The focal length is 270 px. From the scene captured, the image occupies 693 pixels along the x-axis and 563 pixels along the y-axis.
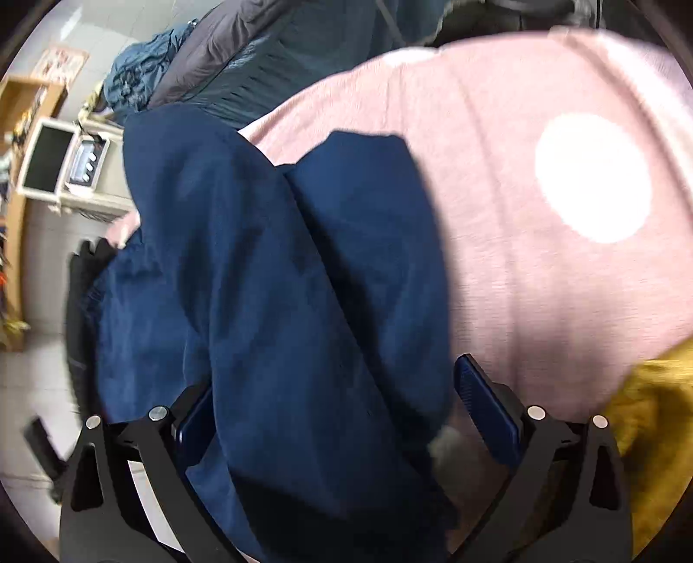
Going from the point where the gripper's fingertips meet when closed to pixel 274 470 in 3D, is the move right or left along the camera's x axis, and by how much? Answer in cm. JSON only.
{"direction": "left", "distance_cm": 2.5}

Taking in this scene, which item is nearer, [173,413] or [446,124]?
[173,413]

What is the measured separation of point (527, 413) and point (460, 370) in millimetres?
39

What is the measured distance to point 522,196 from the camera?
104 millimetres

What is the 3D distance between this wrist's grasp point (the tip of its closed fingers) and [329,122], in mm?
167

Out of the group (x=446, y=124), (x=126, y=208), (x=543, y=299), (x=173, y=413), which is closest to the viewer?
(x=173, y=413)

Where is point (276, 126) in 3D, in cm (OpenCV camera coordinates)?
(-6.5, -14.8, 21.7)

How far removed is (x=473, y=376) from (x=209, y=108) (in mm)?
1461

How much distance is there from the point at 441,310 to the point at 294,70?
86.4 cm

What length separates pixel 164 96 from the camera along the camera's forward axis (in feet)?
2.780

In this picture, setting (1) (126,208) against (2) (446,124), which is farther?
(1) (126,208)

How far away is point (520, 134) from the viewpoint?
10.3 cm

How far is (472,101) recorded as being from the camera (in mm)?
119

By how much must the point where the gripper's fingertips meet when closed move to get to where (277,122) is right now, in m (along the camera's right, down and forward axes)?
(-0.065, -0.190, 0.088)

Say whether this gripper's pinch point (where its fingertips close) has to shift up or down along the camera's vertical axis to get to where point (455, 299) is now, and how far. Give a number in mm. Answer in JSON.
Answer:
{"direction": "up", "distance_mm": 29}

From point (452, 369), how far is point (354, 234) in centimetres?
7.6

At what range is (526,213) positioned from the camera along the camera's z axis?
0.335 feet

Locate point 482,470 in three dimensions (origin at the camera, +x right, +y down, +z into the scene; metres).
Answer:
(0.068, 0.092, 0.096)

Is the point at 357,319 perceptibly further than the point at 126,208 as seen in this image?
No

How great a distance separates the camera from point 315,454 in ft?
0.250

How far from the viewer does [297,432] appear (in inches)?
3.08

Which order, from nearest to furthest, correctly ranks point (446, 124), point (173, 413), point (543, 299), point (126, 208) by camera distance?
point (173, 413), point (543, 299), point (446, 124), point (126, 208)

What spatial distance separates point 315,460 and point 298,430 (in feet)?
0.040

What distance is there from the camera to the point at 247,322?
3.55 inches

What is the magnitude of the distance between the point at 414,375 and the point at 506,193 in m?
0.096

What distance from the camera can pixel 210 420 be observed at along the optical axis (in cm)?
8.1

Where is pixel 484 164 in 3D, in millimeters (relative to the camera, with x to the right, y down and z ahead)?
(72, -61, 115)
